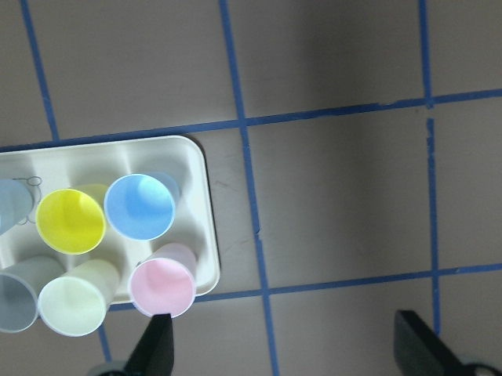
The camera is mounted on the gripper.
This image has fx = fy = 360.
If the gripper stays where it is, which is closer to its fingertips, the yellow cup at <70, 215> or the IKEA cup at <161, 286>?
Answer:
IKEA cup
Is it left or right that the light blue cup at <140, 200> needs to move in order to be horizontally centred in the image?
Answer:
right
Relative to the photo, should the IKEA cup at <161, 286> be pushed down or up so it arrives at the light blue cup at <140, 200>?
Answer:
up
